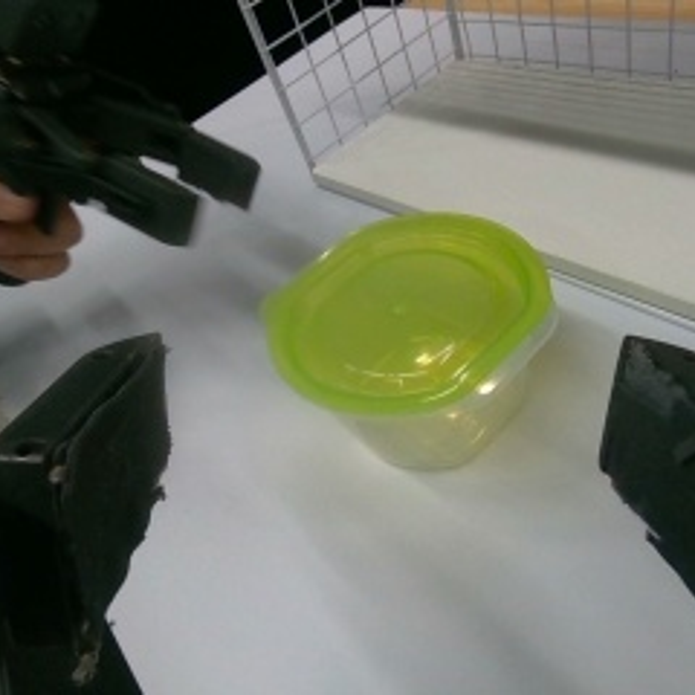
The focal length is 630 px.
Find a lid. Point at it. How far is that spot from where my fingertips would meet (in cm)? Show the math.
Where the fingertips would meet: at (373, 383), depth ≈ 11.2 cm
Lid: at (403, 317), depth ≈ 23.6 cm
Ahead = object depth - fingertip depth = 23.6 - 11.2 = 12.4 cm
Right of the fingertips ≈ 2.1 cm
Down from the fingertips ≈ -1.8 cm
Straight-line distance = √(ahead² + right² + down²) = √(12.4² + 2.1² + (-1.8)²) = 12.7 cm
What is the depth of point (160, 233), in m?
0.246
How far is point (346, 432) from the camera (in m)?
0.281
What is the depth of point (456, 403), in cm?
19.9
